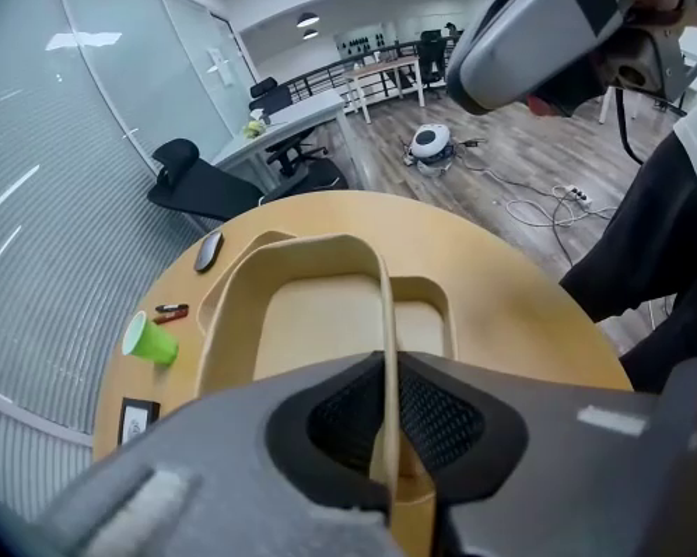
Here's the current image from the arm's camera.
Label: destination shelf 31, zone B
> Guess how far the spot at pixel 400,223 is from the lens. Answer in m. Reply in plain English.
About 0.283 metres.
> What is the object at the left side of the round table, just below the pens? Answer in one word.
Cup
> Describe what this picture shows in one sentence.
A gripper is grasping the edge of a beige container on a round wooden table in an office, with a few small items on the table and chairs and desks behind it.
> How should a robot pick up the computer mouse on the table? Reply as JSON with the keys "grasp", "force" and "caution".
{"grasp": "close the fingers on its two long sides", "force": "gentle", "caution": "avoid pressing the buttons or pushing it off the table edge"}
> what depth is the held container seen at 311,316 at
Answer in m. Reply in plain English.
0.163 metres or so.
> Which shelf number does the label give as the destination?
Shelf 31
